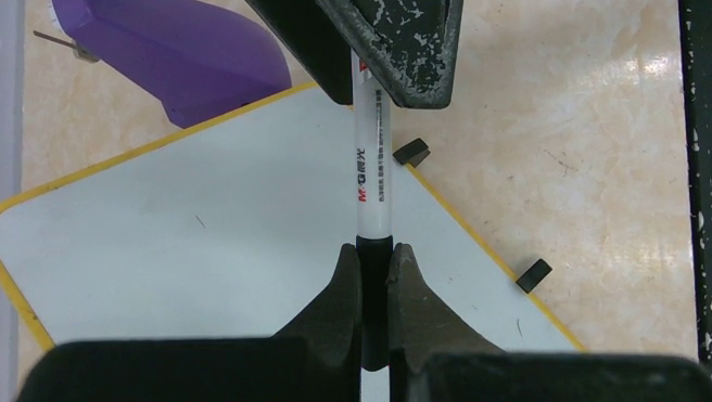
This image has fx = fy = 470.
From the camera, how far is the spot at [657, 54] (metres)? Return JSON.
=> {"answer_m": 0.367}
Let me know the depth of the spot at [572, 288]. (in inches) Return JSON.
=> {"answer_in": 15.1}
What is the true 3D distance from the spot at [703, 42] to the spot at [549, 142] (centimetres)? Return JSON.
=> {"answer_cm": 14.1}
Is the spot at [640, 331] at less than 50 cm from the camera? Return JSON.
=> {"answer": true}
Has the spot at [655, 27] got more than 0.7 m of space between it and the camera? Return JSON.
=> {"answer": false}
